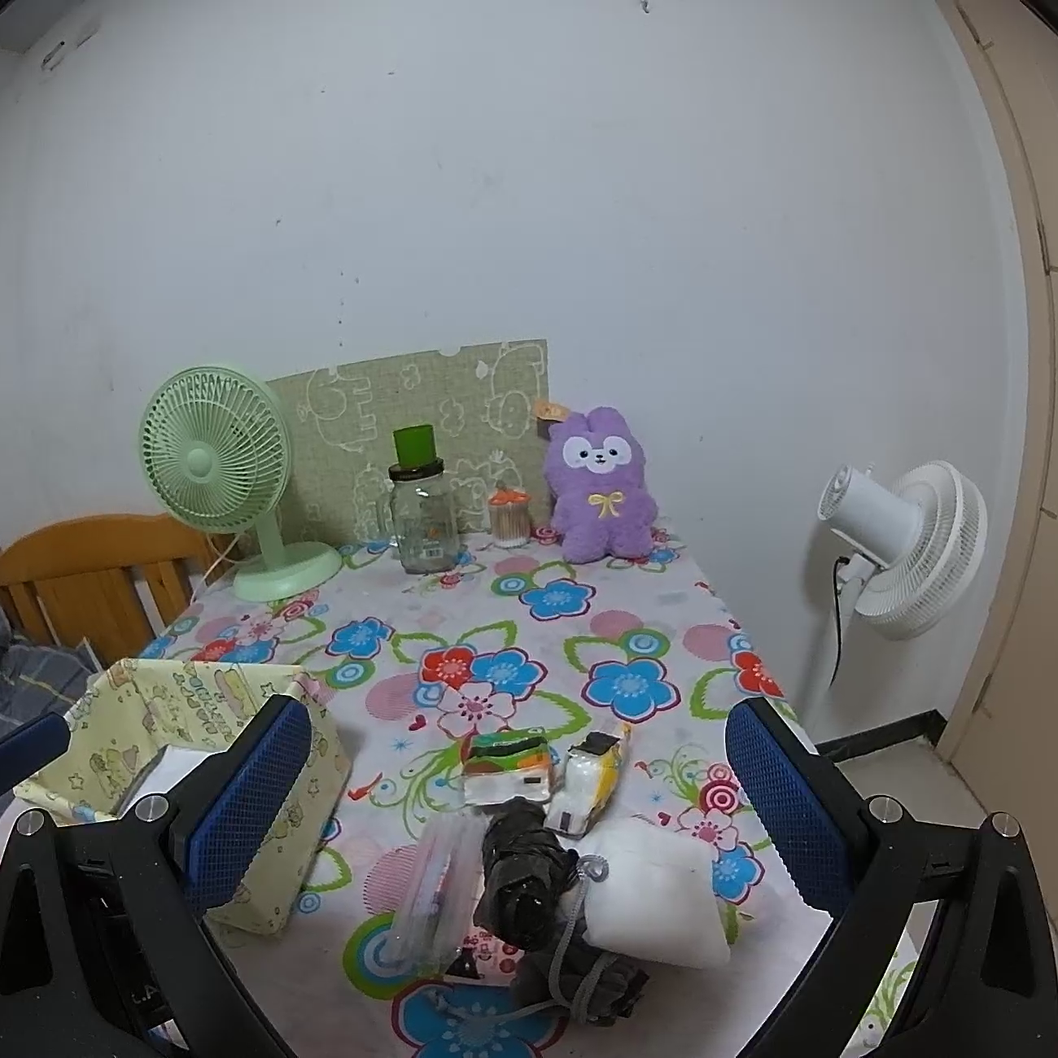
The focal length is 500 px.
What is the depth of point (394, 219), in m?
0.59
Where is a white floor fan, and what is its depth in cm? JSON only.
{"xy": [916, 534], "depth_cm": 55.4}
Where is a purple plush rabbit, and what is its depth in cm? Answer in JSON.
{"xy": [604, 509], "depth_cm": 61.5}
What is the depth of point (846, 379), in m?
0.67
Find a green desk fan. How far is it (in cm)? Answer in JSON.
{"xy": [216, 439], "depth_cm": 49.2}
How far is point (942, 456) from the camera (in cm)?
70.6
